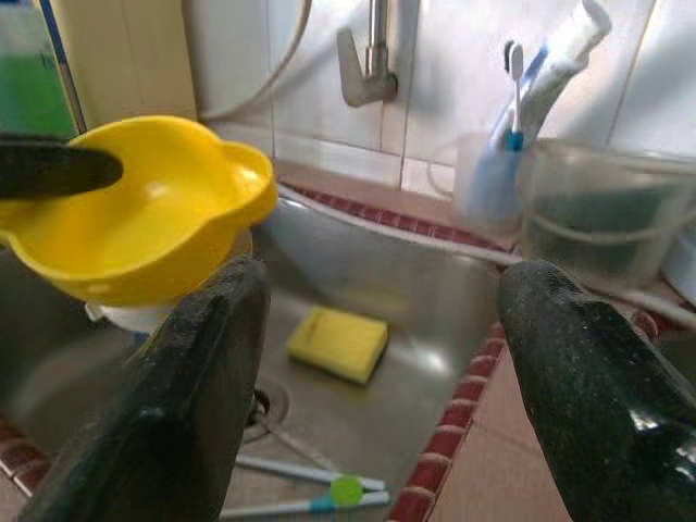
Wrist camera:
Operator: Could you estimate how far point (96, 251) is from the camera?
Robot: 23.5 cm
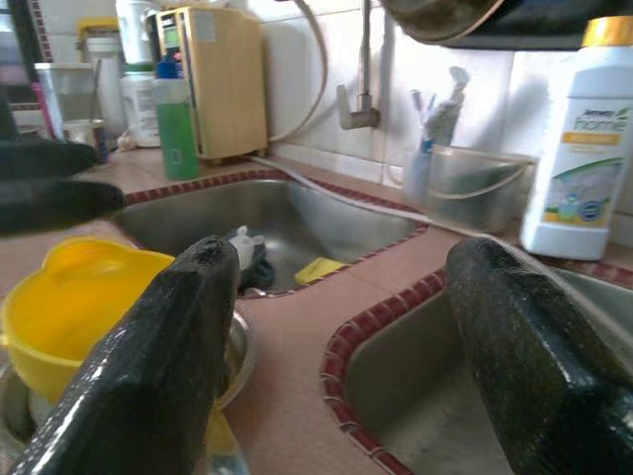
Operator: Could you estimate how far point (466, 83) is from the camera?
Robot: 46.1 cm
